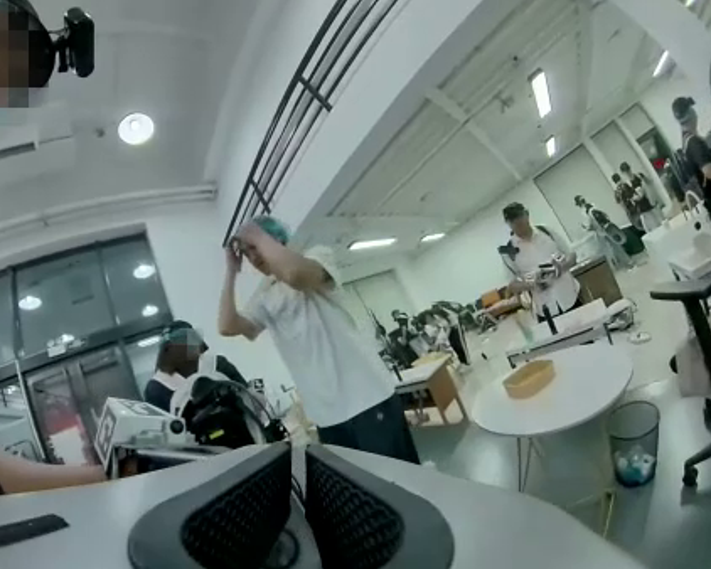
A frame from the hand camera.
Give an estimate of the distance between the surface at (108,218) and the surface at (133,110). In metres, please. approximately 1.823m
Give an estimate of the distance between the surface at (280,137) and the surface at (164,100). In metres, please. approximately 2.216m
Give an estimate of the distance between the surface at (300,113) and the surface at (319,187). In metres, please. approximately 0.957m
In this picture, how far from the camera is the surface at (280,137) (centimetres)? approximately 275.2cm
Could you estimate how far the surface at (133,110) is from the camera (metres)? approximately 2.599m
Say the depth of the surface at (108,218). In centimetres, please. approximately 303.3cm
